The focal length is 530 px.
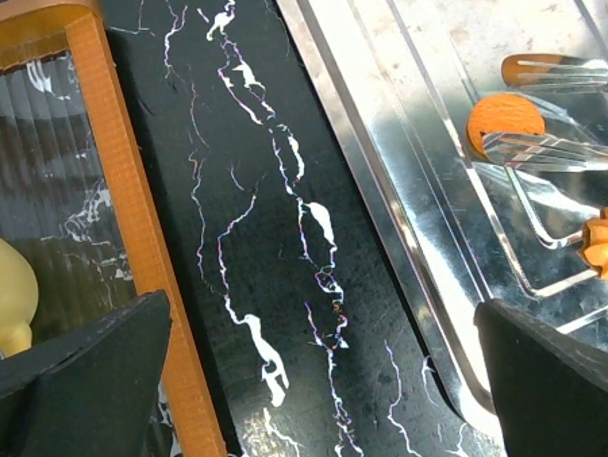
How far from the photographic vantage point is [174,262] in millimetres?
305

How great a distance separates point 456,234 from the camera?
296 millimetres

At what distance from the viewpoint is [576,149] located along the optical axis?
28.1cm

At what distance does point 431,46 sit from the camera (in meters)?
0.318

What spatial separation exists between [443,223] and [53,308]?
226 millimetres

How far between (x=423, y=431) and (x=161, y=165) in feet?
0.697

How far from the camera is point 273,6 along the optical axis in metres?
0.330

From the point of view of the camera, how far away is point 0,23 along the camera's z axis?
29.9cm

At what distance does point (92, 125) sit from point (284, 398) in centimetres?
18.3

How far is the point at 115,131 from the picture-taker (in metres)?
0.293

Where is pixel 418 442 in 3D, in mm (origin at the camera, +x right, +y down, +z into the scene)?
(62, 116, 279)

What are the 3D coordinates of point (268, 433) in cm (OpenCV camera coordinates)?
(-1.9, 11.2, 28.5)

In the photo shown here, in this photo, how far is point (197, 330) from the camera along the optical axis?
297 mm

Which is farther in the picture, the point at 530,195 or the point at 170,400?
the point at 530,195

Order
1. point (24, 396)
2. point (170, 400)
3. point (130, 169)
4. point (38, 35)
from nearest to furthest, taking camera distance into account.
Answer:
point (24, 396) < point (170, 400) < point (130, 169) < point (38, 35)

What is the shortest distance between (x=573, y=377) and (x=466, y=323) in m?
0.202

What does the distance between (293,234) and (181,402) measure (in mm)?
108

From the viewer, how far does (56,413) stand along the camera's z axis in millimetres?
86

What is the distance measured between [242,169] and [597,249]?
206 mm

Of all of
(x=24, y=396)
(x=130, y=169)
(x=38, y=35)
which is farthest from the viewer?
(x=38, y=35)

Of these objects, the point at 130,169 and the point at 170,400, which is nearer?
the point at 170,400

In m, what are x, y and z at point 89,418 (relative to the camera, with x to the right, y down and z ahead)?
(-0.040, 0.035, 0.099)

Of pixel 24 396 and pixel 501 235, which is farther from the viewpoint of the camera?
pixel 501 235
